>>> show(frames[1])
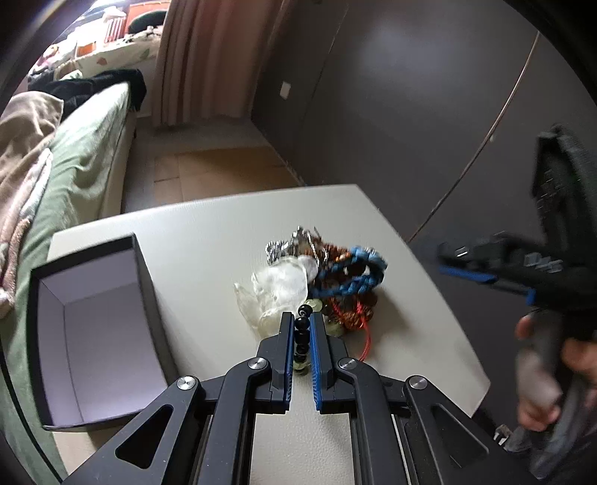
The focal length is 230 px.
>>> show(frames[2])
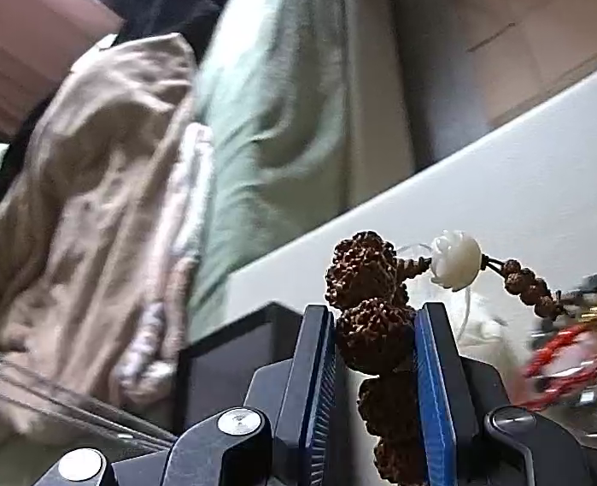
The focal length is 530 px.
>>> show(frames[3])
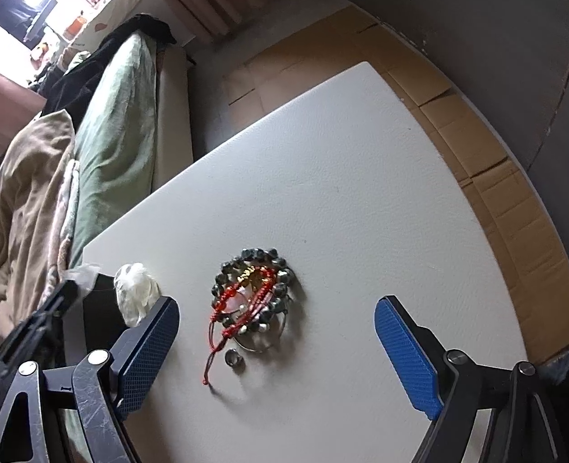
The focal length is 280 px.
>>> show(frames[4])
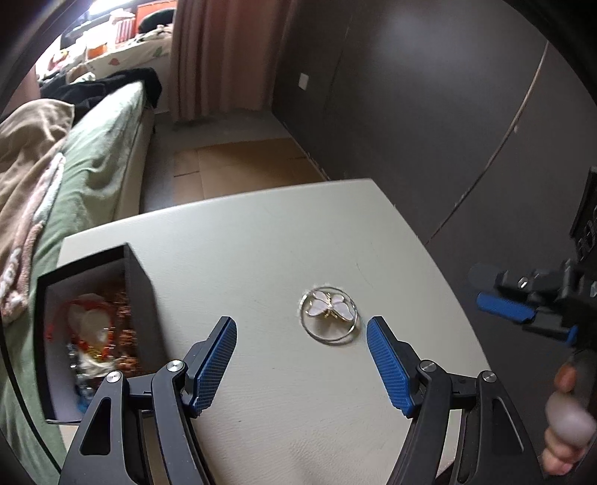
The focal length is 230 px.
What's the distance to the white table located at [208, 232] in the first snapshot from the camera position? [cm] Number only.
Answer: 21.8
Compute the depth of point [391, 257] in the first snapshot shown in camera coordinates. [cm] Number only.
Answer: 26.8
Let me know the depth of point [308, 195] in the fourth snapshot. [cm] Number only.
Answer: 27.1
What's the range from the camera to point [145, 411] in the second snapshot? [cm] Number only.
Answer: 45.8
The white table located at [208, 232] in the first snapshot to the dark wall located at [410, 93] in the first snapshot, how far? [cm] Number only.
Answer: 67.7
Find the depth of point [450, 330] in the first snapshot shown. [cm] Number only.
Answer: 22.4
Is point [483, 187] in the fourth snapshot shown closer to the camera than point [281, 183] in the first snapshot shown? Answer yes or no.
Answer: Yes.
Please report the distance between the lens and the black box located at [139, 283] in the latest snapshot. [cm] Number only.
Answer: 13.5
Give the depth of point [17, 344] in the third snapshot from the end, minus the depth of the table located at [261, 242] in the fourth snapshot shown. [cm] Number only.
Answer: 56.3
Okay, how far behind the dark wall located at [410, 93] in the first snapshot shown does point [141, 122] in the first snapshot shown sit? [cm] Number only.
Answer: 53.2
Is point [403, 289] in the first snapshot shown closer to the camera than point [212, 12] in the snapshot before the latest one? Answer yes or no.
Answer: Yes.
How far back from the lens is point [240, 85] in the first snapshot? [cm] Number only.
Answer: 110.0
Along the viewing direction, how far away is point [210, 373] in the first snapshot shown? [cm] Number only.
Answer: 14.3
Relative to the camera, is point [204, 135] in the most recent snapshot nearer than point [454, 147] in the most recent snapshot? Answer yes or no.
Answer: No.
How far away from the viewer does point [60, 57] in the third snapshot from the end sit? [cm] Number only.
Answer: 180.6
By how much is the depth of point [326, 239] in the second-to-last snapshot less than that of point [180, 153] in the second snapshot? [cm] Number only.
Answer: 46.0
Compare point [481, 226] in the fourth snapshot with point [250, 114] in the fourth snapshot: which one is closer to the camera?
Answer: point [481, 226] in the fourth snapshot
